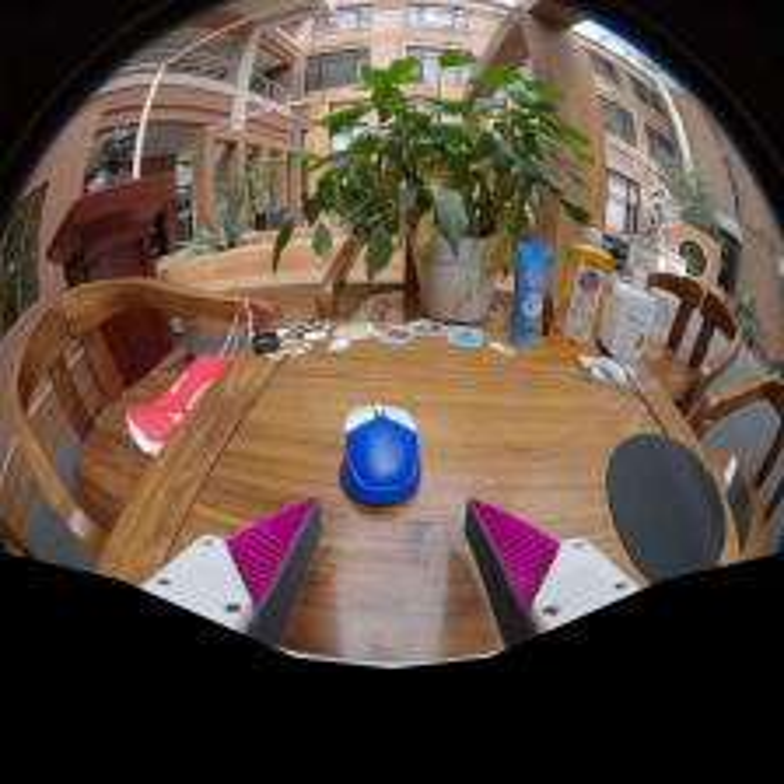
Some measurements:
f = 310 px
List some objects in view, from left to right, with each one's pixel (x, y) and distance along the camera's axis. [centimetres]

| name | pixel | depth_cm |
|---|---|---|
| red paper bag | [152, 425] | 42.9 |
| sticker | [362, 330] | 47.1 |
| blue computer mouse | [379, 463] | 21.8 |
| sticker | [397, 334] | 46.5 |
| wooden chair | [397, 306] | 105.4 |
| sticker | [421, 327] | 48.5 |
| sticker | [467, 334] | 46.7 |
| blue tube | [533, 260] | 36.8 |
| orange liquid bottle | [575, 323] | 39.9 |
| white plastic bottle | [628, 313] | 37.2 |

